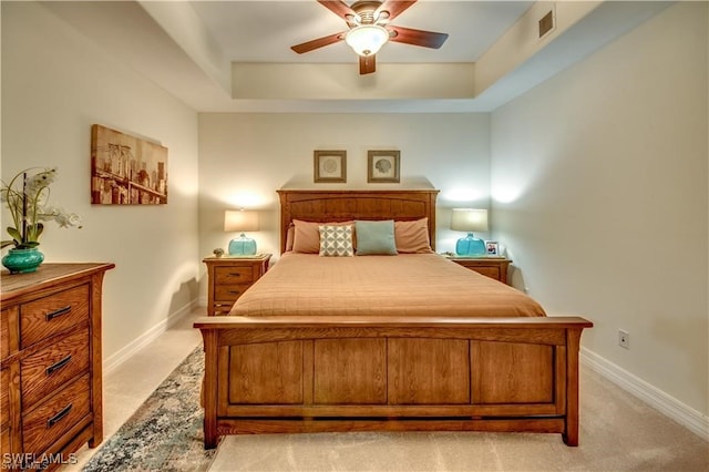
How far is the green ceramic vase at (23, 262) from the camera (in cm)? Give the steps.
Edge pixels: (1, 262), (43, 259)
True span ≈ 18.4 cm
Apparent span = √((43 − 1)² + (262 − 259)²) = 42 px
Focal length ≈ 360 px
Distance from the camera = focal length × true span ÷ apparent span = 360 × 18.4 ÷ 42 = 157.7 cm
